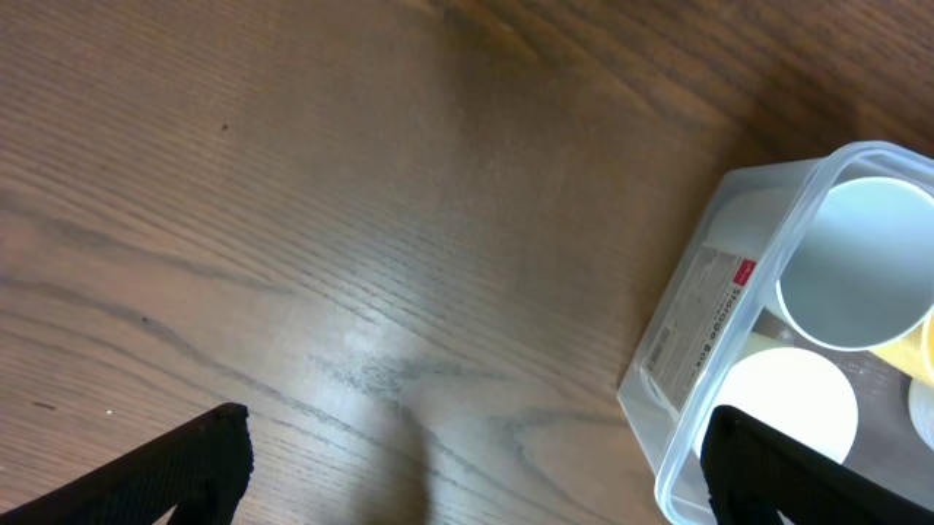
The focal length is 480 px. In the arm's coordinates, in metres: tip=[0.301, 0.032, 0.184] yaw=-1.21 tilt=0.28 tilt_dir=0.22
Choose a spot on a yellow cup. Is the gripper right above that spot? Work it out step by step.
Yellow cup: at (907, 355)
Where the gripper would land: (456, 262)
Gap right in the image ≈ 0.212 m
Gap up in the image ≈ -0.029 m
Image right, in the arm's axes = (cos(yaw), sin(yaw)) = (cos(-1.21), sin(-1.21)) = (0.353, -0.936)
Image up, in the arm's axes = (-sin(yaw), cos(yaw)) = (0.936, 0.353)
Move = gap right * image right + gap up * image up = 0.212 * (0.353, -0.936) + (-0.029) * (0.936, 0.353) = (0.048, -0.209) m
Goal = tip + move = (0.301, 0.032) + (0.048, -0.209) = (0.349, -0.177) m
Length of the move = sqrt(0.048^2 + (-0.209)^2) = 0.214 m
Lined up (within 0.02 m)? 0.214 >= 0.02, so no
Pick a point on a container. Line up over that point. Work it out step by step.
Container: at (708, 315)
Where the gripper would land: (456, 262)
Gap right in the image ≈ 0.120 m
Gap up in the image ≈ -0.012 m
Image right, in the arm's axes = (cos(yaw), sin(yaw)) = (cos(-1.21), sin(-1.21)) = (0.353, -0.936)
Image up, in the arm's axes = (-sin(yaw), cos(yaw)) = (0.936, 0.353)
Move = gap right * image right + gap up * image up = 0.120 * (0.353, -0.936) + (-0.012) * (0.936, 0.353) = (0.031, -0.117) m
Goal = tip + move = (0.301, 0.032) + (0.031, -0.117) = (0.332, -0.085) m
Length of the move = sqrt(0.031^2 + (-0.117)^2) = 0.121 m
Lined up before moving (within 0.02 m)? 0.121 >= 0.02, so no
